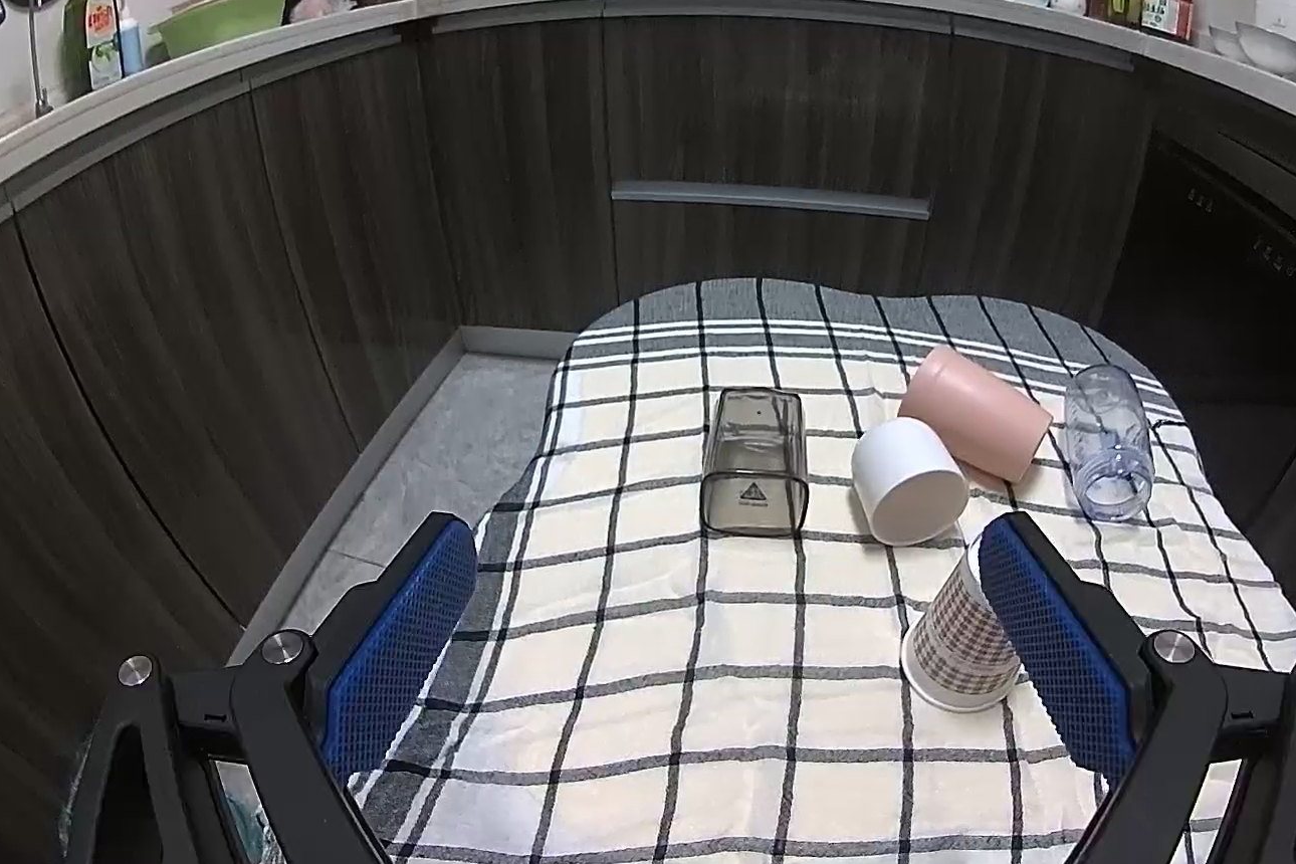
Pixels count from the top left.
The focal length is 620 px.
Input: After exchanging the two side halves of this picture, would the left half contain the patterned paper cup at (960, 661)?
Output: yes
Input: Where should a robot be, left or right of the dishwasher at (1245, 280), to pull it away from the side edge of the picture it's nearest?
Output: left
Input: Copying the photo's arrangement of the dishwasher at (1245, 280) and the white cup at (910, 484) onto a shelf, which side would the dishwasher at (1245, 280) occupy, left or right?
Output: right
Input: If this photo were rotated 90 degrees counterclockwise, would the patterned paper cup at (960, 661) end up nearer the bottom or top?
Output: top
Input: A puck slides from the white cup at (910, 484) horizontally toward the right border of the image. Will it go over the image's central vertical line?
Output: no
Input: If a horizontal line sweeps down the photo from its top edge, which would it touch first, the patterned paper cup at (960, 661) or the white cup at (910, 484)?
Output: the white cup
